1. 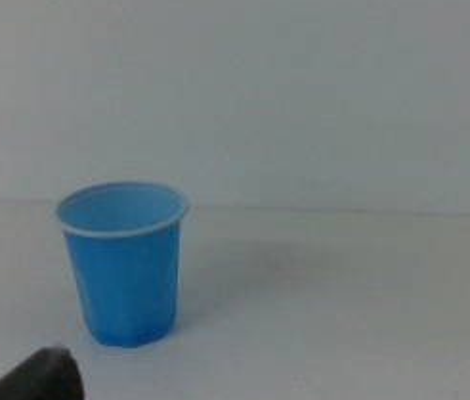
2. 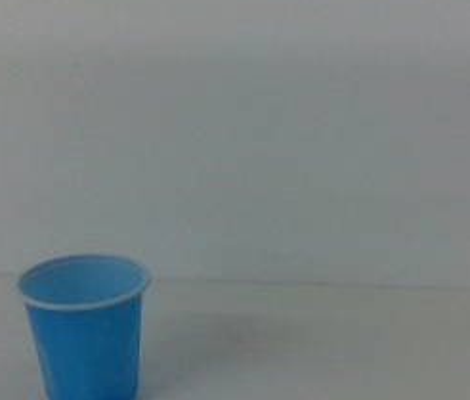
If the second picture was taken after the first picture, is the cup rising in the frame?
no

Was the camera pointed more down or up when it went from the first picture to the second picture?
up

